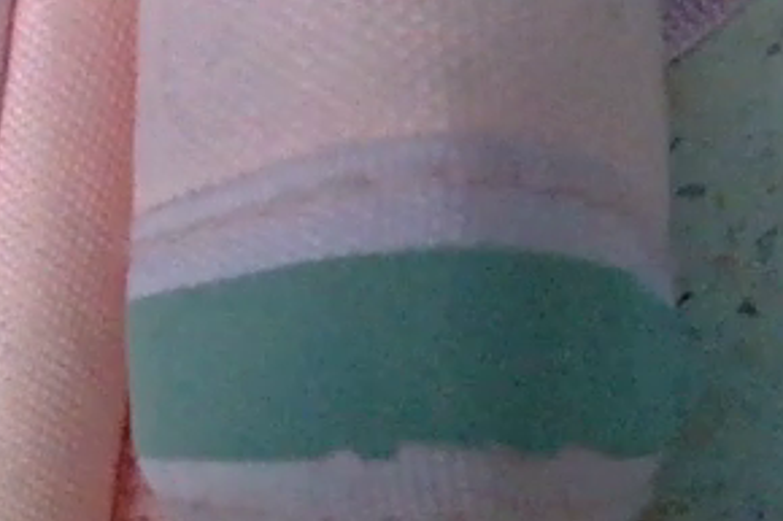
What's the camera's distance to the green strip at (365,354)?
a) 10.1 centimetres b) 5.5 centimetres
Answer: b) 5.5 centimetres
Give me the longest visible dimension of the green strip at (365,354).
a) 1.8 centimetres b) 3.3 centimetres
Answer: b) 3.3 centimetres
